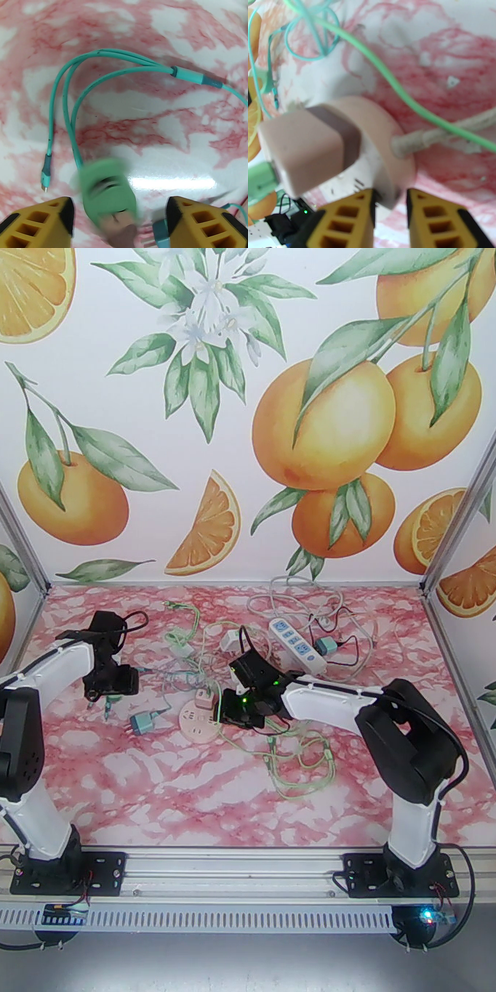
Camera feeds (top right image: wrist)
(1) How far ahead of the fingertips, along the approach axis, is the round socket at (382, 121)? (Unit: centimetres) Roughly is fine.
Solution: 2 cm
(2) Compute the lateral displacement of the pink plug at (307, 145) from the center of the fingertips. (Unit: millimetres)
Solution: left: 36 mm
